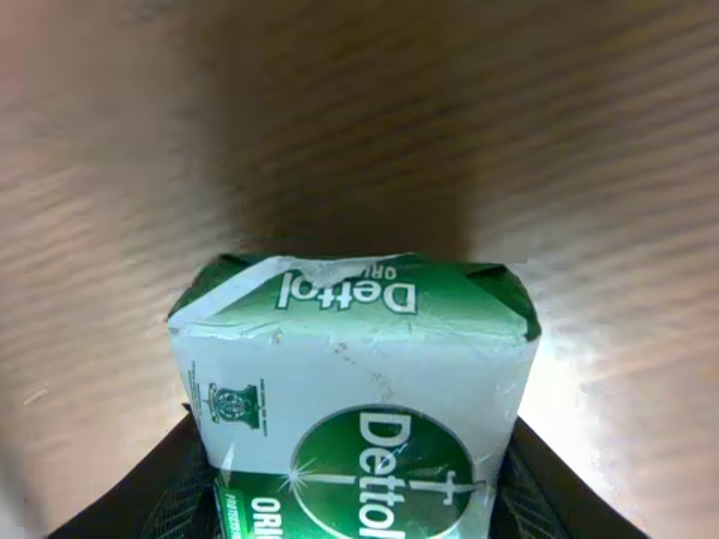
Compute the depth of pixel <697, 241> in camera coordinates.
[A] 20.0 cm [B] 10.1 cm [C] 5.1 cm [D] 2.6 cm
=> B
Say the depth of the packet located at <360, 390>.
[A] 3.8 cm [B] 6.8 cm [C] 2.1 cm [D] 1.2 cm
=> B
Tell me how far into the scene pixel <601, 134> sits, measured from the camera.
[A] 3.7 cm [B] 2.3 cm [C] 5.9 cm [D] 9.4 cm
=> D
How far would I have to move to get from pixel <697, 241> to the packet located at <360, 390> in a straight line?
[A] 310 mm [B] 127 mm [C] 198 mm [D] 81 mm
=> D
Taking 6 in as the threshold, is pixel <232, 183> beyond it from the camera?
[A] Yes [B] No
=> B
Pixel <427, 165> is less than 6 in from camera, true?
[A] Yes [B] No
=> A
